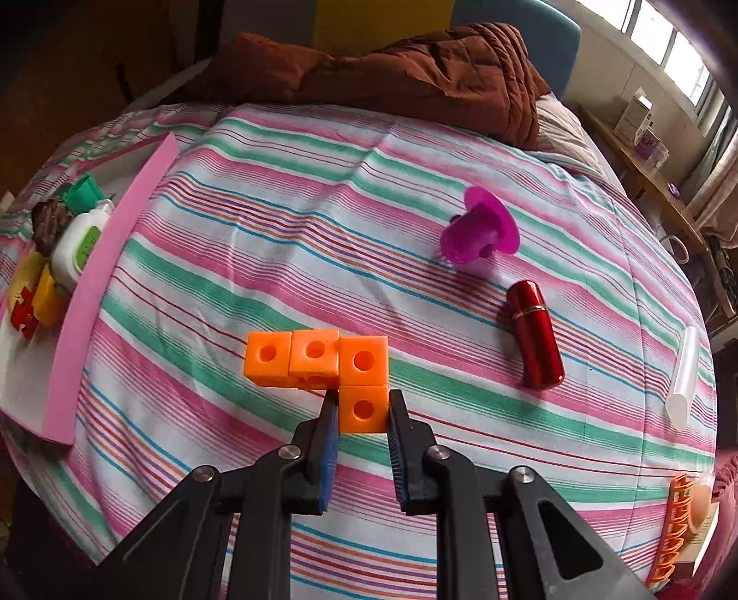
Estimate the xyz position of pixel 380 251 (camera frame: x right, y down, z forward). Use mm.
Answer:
(12, -48, 188)

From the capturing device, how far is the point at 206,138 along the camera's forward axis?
0.223 metres

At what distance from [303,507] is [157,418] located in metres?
0.118

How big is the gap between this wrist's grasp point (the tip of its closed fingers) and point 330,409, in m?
0.034

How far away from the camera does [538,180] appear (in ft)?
0.827

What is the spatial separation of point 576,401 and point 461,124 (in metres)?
0.330

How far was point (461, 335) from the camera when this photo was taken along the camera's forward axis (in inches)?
6.61

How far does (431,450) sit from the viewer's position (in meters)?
0.076

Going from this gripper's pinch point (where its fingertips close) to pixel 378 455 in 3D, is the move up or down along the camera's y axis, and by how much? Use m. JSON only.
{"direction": "down", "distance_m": 0.031}

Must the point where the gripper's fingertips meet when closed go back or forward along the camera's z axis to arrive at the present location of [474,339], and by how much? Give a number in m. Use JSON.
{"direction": "forward", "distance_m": 0.039}

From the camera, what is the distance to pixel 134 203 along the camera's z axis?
0.167 m

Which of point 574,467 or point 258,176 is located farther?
point 258,176

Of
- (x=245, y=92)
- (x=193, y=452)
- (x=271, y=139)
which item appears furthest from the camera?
(x=245, y=92)

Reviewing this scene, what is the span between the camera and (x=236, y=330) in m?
0.152

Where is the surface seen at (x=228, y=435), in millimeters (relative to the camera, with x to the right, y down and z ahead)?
(-70, 59, 127)

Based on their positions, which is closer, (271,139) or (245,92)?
(271,139)

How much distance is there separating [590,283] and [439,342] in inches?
6.99

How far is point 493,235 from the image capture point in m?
0.168

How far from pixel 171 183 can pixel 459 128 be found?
1.095 feet

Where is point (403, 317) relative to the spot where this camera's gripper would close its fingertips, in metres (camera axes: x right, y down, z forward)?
(0.023, -0.039, 0.039)

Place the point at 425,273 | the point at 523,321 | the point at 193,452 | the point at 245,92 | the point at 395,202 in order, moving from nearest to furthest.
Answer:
the point at 193,452, the point at 523,321, the point at 425,273, the point at 395,202, the point at 245,92

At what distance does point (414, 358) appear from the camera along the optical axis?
0.158m

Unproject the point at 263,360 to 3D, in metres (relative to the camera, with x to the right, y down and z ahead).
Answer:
(-0.040, 0.016, 0.109)

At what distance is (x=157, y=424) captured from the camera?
0.397 feet

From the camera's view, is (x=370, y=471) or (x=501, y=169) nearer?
(x=370, y=471)

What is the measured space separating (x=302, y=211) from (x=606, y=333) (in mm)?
276

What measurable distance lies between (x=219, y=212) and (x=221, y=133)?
12.5 cm
